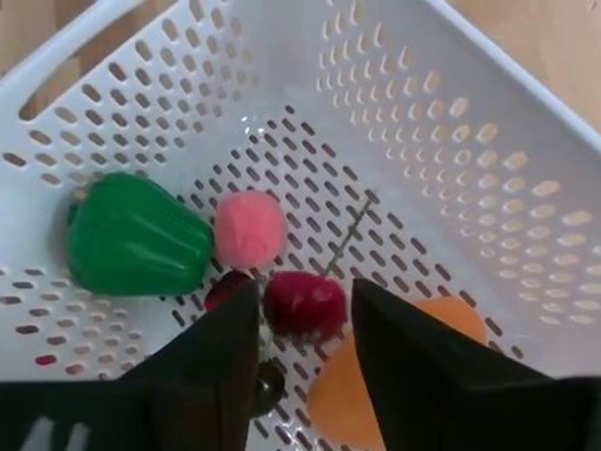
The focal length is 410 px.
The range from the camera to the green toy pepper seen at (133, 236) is 6 inches.
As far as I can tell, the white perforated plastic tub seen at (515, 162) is 5 inches from the camera.
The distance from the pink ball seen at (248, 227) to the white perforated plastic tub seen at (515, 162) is 4 inches.
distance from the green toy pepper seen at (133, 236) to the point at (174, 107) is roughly 2 inches
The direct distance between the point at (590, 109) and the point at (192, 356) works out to 8 inches.
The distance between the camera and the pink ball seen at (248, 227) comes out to 6 inches.
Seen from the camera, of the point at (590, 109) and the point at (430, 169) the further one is the point at (590, 109).
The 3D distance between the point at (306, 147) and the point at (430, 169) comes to 2 inches.
